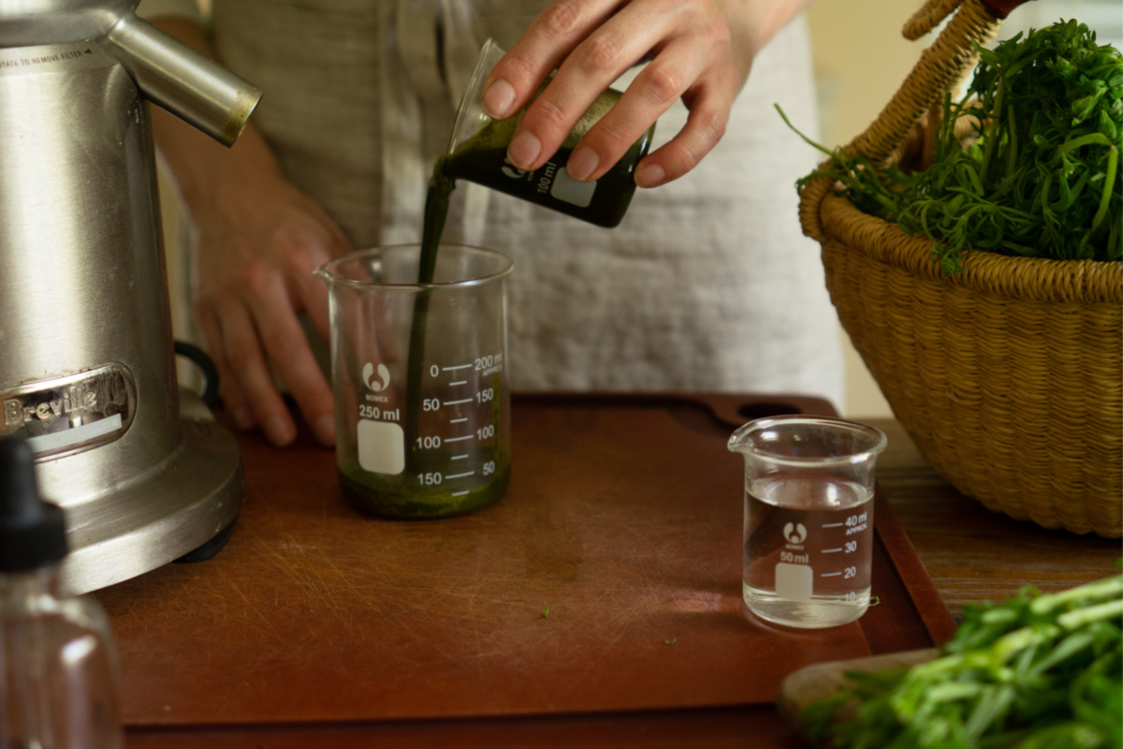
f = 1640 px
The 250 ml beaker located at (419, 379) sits 64.8 cm from the camera.
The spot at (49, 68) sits 55.0 cm from the camera.
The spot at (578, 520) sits 65.7 cm from the camera.
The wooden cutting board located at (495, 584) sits 60.2 cm from the camera.
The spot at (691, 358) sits 87.2 cm from the camera.
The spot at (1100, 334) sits 57.7 cm from the camera.
